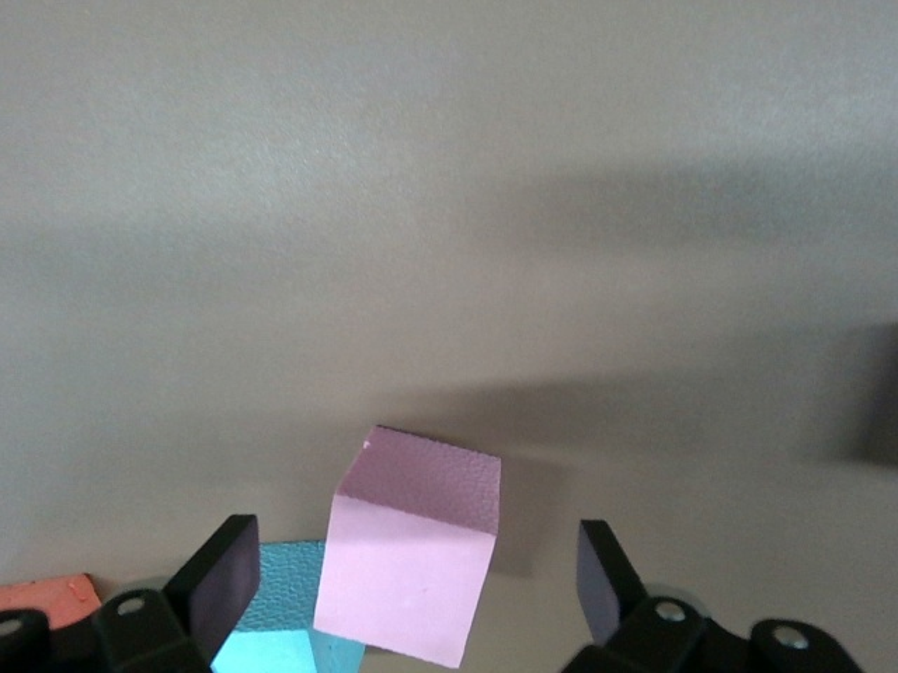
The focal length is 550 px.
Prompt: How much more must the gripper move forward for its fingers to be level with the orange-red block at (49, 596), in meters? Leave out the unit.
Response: 0.102

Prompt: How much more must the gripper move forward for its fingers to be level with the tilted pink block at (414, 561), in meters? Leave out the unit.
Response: 0.030

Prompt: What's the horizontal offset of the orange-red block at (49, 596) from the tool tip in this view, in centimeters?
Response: 19.4 to the left

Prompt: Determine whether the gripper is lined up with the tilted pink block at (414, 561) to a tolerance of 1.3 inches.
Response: yes

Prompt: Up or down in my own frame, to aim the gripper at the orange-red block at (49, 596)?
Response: down

